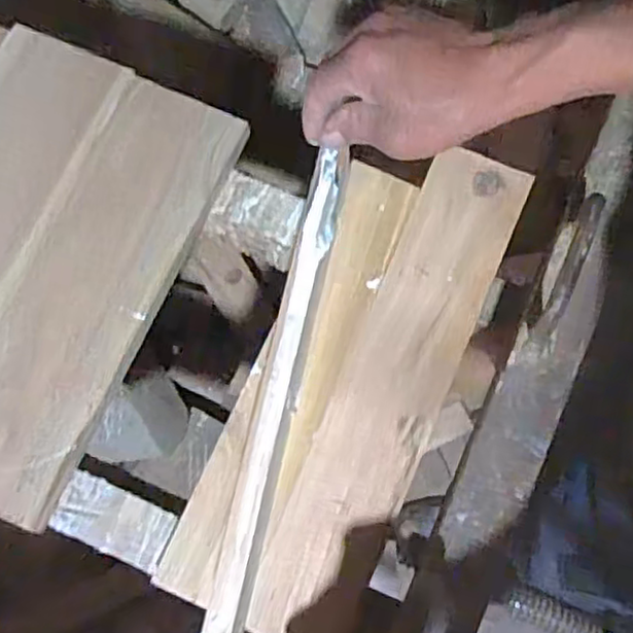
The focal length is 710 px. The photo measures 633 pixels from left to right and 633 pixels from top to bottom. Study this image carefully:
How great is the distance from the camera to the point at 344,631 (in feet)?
1.81

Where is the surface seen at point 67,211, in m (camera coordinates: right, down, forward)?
(-0.220, -0.092, 0.649)

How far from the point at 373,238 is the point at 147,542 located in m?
0.33

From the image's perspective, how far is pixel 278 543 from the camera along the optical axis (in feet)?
1.90

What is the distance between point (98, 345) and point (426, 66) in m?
0.37

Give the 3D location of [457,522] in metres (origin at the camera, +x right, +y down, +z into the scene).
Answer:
(0.103, 0.151, 0.512)

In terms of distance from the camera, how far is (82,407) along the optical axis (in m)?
0.61

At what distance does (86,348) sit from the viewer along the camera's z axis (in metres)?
0.63

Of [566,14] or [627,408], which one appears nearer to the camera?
[566,14]

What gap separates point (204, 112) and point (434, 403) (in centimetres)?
33.8

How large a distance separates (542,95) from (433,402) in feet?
0.89

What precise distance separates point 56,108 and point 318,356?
35.8 centimetres

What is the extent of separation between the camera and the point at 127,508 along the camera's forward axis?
60.7cm

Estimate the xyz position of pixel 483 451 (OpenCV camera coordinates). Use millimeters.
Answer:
(127, 103, 532)

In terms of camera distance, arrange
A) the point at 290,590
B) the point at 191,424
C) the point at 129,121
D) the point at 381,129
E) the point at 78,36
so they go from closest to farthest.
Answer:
1. the point at 381,129
2. the point at 290,590
3. the point at 129,121
4. the point at 191,424
5. the point at 78,36

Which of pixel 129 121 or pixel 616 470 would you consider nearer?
pixel 616 470

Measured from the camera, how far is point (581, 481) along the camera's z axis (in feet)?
1.95

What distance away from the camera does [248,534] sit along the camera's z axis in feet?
1.71

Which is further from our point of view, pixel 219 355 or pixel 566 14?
pixel 219 355

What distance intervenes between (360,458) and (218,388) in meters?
0.65

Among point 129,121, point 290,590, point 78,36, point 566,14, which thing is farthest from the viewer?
point 78,36

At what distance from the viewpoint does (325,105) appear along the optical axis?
17.63 inches

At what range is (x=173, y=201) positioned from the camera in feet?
2.13
